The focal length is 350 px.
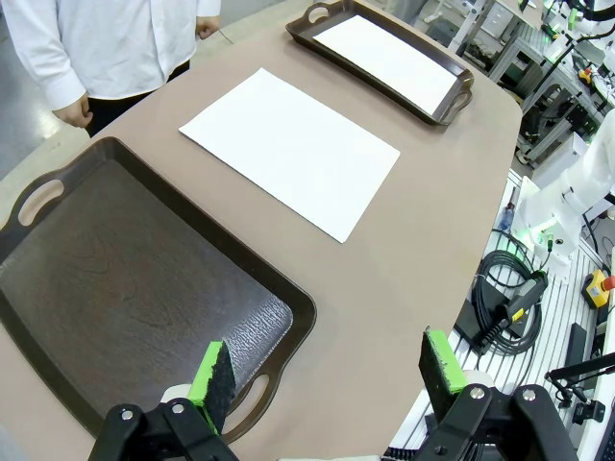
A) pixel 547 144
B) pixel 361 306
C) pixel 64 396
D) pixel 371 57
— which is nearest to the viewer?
pixel 64 396

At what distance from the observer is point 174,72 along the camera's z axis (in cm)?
72.5

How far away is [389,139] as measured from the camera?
22.86 inches

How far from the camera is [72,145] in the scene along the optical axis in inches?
53.59

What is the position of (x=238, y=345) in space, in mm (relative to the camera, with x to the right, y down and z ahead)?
(-76, 126, 379)

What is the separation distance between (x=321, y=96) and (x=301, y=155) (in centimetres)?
14.8

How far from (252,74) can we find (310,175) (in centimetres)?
23.6

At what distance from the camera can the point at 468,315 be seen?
24.50 inches

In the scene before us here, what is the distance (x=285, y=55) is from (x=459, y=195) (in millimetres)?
423

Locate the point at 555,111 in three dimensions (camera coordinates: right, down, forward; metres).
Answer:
(1.685, -0.827, 1.804)

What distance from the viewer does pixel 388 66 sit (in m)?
0.671

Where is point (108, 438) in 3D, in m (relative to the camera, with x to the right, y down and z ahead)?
(-0.055, 0.057, 0.074)

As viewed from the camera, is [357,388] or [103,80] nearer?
[357,388]

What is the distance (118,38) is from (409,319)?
0.701 metres

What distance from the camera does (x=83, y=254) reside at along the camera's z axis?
0.376 metres

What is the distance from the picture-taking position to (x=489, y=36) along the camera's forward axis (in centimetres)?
276.1

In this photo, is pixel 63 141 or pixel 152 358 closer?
pixel 152 358

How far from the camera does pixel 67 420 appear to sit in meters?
0.294

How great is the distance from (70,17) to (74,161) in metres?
0.305

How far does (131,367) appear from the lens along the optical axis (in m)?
0.337

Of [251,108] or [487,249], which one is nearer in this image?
[251,108]

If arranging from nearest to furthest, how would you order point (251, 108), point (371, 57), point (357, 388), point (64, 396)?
point (64, 396), point (357, 388), point (251, 108), point (371, 57)

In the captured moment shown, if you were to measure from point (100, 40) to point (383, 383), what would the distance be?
29.19 inches
